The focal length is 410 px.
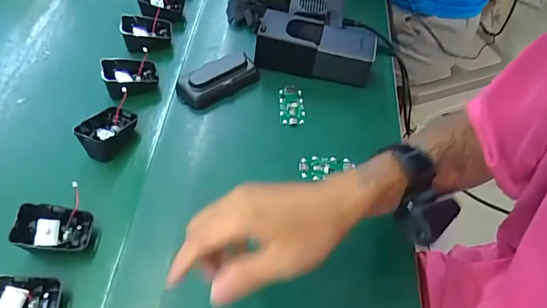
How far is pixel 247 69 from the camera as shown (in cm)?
54.9

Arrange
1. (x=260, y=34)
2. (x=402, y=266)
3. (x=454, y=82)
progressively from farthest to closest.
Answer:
1. (x=454, y=82)
2. (x=260, y=34)
3. (x=402, y=266)

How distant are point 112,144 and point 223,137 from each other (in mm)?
130

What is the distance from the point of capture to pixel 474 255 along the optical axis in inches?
19.51

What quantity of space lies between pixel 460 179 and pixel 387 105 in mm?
179

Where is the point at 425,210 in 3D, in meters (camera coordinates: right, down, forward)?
(0.131, 0.049, 0.354)

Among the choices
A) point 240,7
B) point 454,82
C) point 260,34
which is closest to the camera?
point 260,34

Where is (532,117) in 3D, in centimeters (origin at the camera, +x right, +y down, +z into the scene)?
(22.7, -3.2, 35.9)

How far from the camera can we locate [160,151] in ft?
1.667

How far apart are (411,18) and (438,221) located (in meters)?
0.562

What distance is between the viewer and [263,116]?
0.526 metres

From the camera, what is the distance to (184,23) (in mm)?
639

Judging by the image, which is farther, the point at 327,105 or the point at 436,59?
the point at 436,59

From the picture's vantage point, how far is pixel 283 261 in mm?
298

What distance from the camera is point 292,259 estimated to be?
29.9 centimetres

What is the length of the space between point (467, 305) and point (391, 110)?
25.5 cm

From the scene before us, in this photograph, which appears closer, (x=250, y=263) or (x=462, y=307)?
(x=250, y=263)

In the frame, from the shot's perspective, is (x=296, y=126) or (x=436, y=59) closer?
(x=296, y=126)

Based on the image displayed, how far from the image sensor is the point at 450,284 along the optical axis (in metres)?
0.474

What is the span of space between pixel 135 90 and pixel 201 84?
0.296 feet

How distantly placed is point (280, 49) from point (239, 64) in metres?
0.058

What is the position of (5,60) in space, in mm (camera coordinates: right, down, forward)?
(-383, -134, 585)

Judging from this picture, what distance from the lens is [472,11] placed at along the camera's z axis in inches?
31.65
